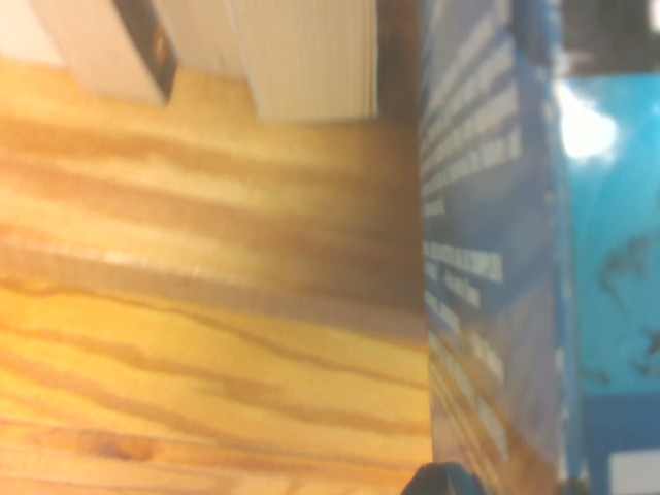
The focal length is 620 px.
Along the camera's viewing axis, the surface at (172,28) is 153 mm out.
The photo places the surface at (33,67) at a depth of 154 mm.
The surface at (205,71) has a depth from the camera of 166 mm.
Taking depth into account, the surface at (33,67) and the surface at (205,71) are 41 mm apart.
